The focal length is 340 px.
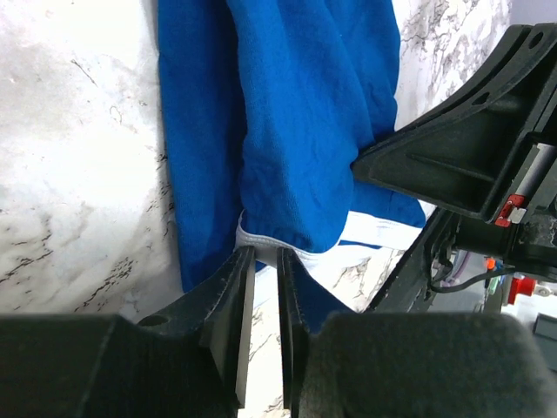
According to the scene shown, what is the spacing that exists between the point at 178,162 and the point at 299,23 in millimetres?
78

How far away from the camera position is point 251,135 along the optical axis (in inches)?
4.85

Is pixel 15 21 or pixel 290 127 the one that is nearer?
pixel 15 21

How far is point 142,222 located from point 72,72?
5.2 cm

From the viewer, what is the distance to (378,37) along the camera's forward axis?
0.188 m

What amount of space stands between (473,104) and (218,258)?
153 millimetres

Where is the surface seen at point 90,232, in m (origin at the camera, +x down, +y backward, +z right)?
(0.006, -0.109, -0.062)

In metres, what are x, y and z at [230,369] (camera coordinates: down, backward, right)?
(0.036, -0.079, -0.012)

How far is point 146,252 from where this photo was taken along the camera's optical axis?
0.413 feet

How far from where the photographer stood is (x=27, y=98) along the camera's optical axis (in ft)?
0.296

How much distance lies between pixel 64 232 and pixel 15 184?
0.019 meters

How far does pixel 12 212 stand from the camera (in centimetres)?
9.2

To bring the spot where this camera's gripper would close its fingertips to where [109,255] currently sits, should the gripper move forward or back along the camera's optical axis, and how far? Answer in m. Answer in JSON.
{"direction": "back", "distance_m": 0.034}

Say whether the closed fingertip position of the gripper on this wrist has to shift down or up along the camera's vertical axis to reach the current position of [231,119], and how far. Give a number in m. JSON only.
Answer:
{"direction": "up", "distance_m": 0.056}

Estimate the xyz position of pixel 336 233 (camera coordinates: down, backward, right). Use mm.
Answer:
(10, -164, 26)

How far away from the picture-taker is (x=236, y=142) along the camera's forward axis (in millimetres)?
138

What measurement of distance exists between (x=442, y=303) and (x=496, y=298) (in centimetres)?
75.9

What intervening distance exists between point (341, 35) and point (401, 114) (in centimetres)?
12.4

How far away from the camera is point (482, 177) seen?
0.188 meters

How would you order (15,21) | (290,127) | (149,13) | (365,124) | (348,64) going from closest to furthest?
1. (15,21)
2. (149,13)
3. (290,127)
4. (348,64)
5. (365,124)

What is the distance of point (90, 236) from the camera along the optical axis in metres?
0.110

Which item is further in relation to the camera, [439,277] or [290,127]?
[439,277]

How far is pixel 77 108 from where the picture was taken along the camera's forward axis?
99mm

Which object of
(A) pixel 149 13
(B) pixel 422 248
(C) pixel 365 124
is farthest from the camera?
(B) pixel 422 248

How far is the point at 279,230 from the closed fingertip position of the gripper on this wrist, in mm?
15

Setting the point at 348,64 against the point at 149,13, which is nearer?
the point at 149,13

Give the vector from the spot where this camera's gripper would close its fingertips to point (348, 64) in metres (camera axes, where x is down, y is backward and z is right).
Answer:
(-0.090, -0.015, 0.039)
